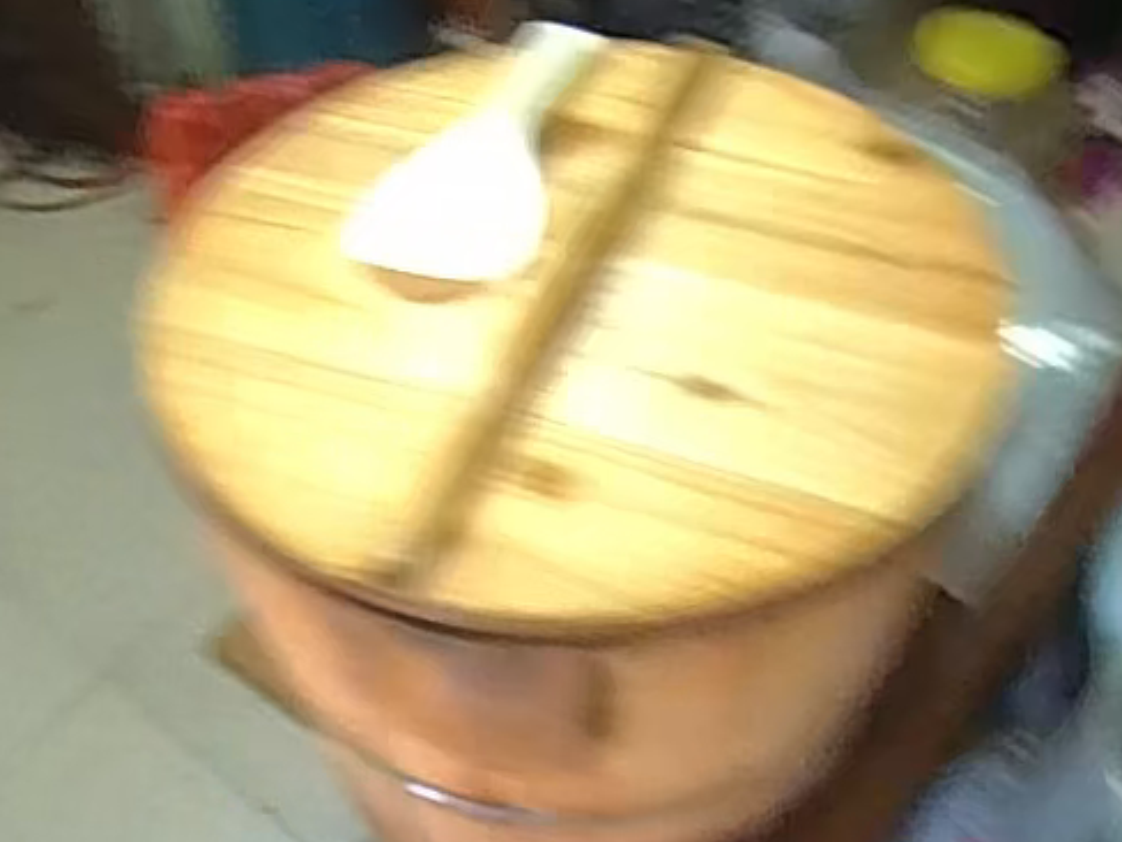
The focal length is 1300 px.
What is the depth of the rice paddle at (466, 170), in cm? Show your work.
Edge pixels: (606, 39), (380, 273)
Physical size ≈ 16.8 cm
Size in pixels = √((606 - 380)² + (273 - 39)²) = 325 px
Distance from the camera = focal length · physical size / size in pixels = 1300 · 16.8 / 325 = 67.2 cm
